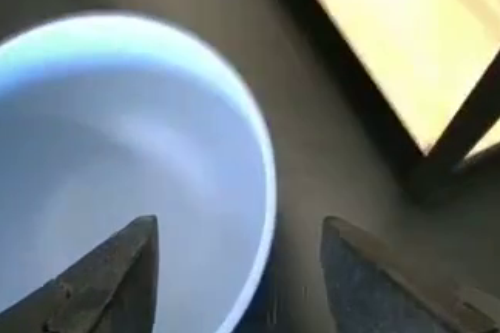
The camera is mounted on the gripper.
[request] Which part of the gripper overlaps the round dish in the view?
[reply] The left finger
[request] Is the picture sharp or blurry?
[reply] It is rather blurry, with soft detail across the scene.
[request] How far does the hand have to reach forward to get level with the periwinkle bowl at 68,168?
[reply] 13.3cm
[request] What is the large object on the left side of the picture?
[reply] It is a pale blue bowl, partly cut off by the edge of the picture.
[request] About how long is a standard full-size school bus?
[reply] About 11 to 12 metres
